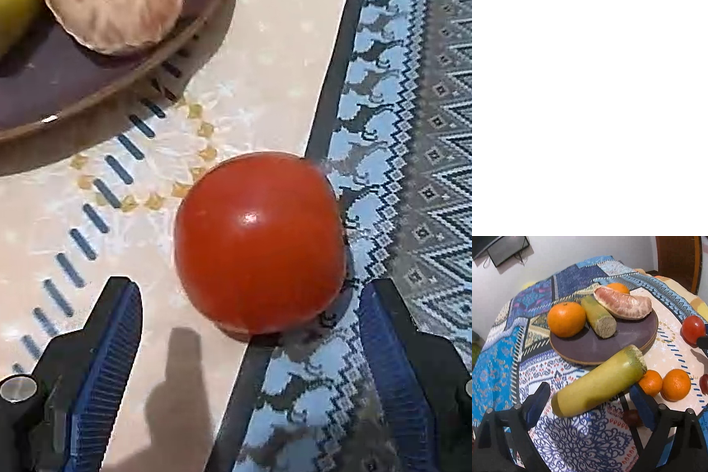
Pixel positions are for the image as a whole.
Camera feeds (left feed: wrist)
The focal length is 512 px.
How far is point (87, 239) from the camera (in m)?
0.164
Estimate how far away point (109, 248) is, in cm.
16.2
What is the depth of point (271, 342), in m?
0.141
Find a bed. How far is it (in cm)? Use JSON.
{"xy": [429, 18], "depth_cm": 19.1}
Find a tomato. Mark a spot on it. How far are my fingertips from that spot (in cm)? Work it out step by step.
Where the fingertips would meet: at (250, 309), depth ~ 12.9 cm
Tomato: at (259, 243), depth ~ 11.9 cm
Forward = object depth - fingertip depth = 11.9 - 12.9 = -1.0 cm
Right of the fingertips ~ 0.2 cm
Down from the fingertips ~ -1.9 cm
Straight-line distance = sqrt(forward**2 + right**2 + down**2) = sqrt((-1.0)**2 + 0.2**2 + (-1.9)**2) = 2.2 cm
